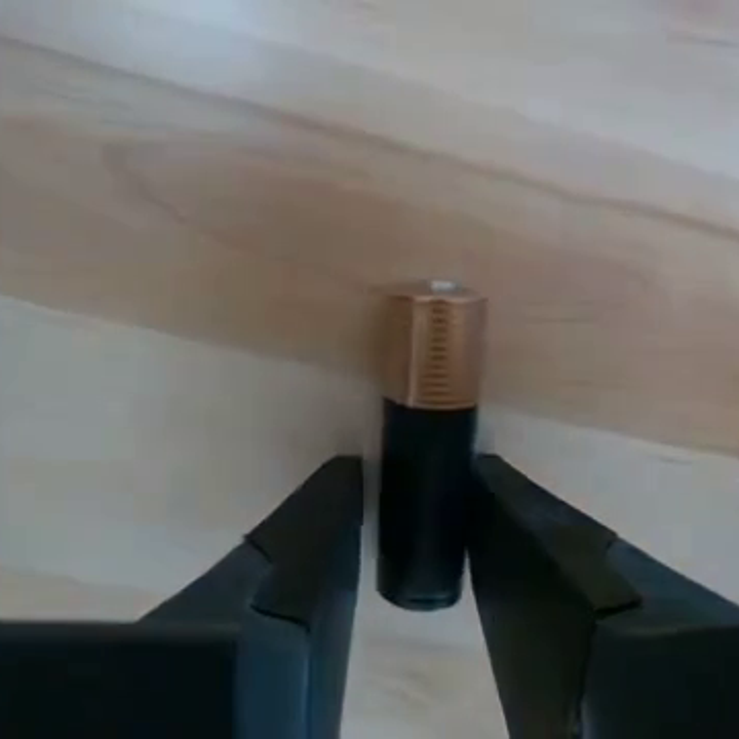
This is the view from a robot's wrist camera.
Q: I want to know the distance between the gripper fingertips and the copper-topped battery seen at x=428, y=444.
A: Something like 0.8in.
